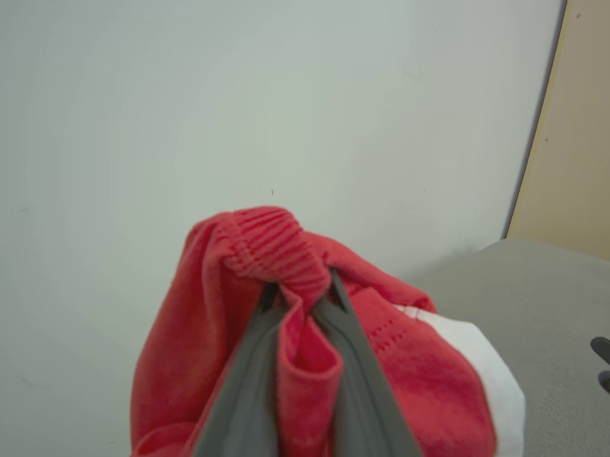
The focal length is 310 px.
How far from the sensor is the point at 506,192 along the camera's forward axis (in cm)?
122.4

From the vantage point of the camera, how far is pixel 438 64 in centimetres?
77.5

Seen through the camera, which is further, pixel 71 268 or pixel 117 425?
pixel 117 425

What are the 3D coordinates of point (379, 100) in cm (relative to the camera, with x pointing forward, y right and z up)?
(69.2, 16.1, 27.9)

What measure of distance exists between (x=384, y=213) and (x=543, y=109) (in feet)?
2.558

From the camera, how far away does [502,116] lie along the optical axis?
1.050 meters

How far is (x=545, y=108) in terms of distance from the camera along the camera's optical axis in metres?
1.069

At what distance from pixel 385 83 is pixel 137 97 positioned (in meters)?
0.505

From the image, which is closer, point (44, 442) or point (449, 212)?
point (44, 442)

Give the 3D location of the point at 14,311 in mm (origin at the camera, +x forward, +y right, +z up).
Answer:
(371, -375, -108)

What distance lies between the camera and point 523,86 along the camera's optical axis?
107.3cm

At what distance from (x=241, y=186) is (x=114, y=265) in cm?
23.3

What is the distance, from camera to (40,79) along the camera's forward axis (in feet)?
1.125

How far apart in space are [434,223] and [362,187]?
0.351m

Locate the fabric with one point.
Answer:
(269, 253)

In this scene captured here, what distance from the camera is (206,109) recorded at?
47.3 cm

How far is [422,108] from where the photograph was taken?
0.785 meters

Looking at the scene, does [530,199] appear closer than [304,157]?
No
